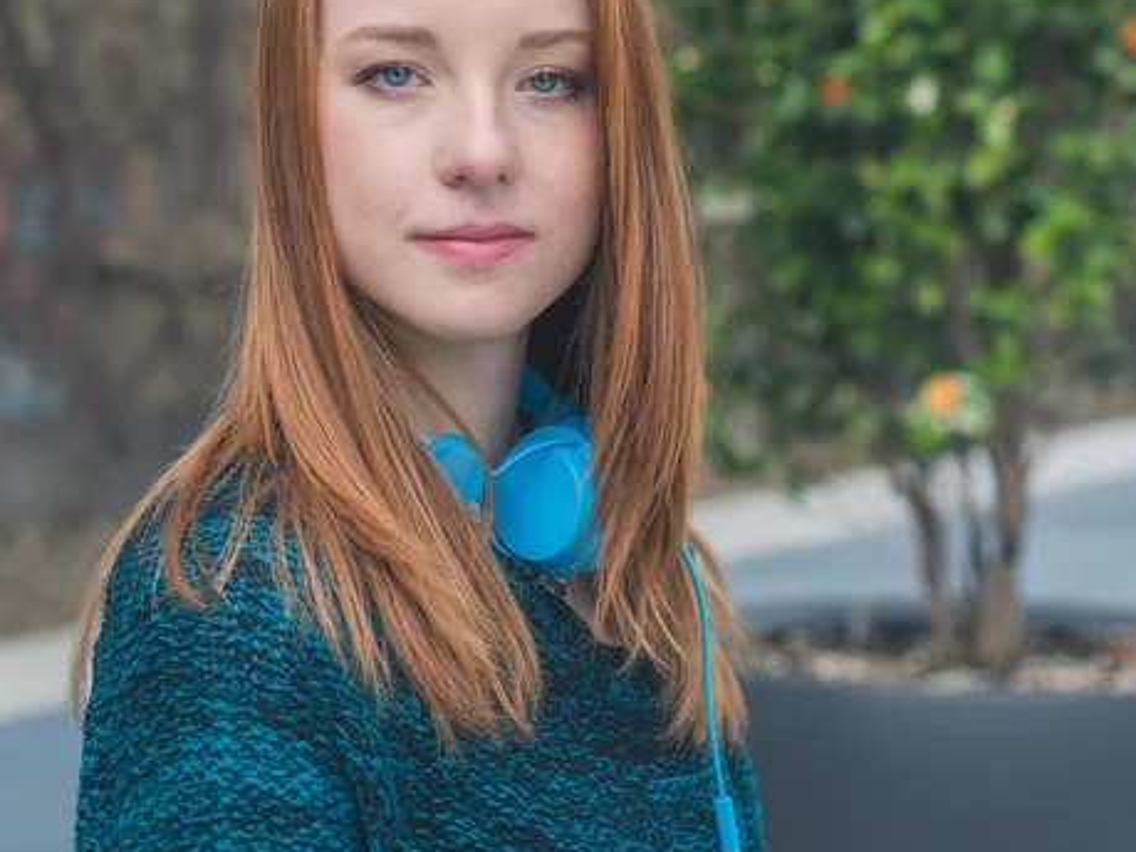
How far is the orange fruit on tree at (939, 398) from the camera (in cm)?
366.8
